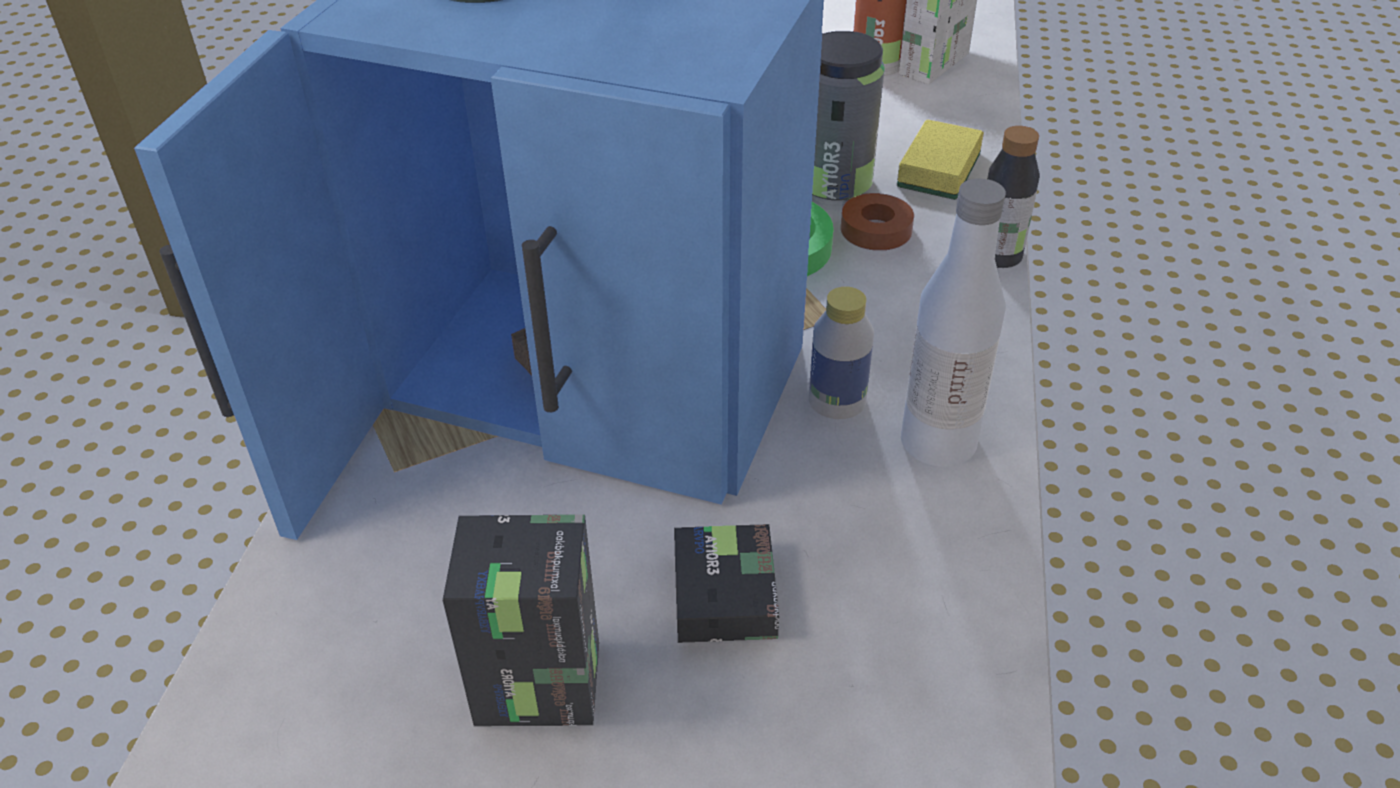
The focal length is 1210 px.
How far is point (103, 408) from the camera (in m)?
2.191
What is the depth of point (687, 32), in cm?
75.7
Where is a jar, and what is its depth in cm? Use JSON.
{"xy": [847, 114], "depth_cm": 113.2}
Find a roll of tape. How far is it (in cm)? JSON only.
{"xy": [873, 231], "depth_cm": 113.2}
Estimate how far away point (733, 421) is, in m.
0.861
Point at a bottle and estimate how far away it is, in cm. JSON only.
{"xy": [1018, 189], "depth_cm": 106.1}
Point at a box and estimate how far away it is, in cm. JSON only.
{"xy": [524, 619], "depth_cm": 69.4}
